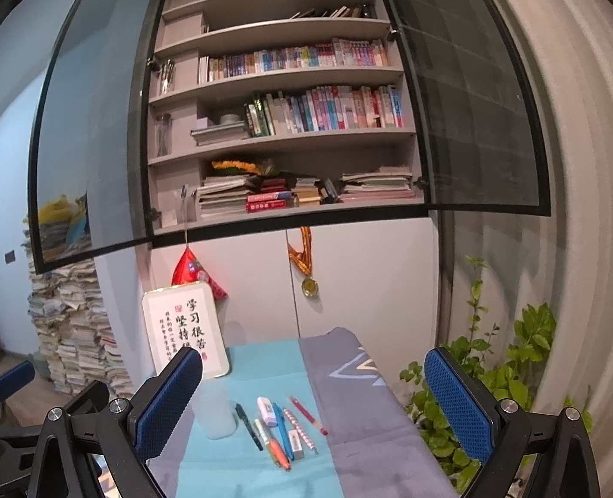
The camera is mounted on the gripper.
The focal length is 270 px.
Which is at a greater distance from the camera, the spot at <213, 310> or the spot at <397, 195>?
the spot at <397, 195>
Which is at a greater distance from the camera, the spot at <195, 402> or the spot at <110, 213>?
the spot at <110, 213>
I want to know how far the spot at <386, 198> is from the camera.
approximately 95.2 cm
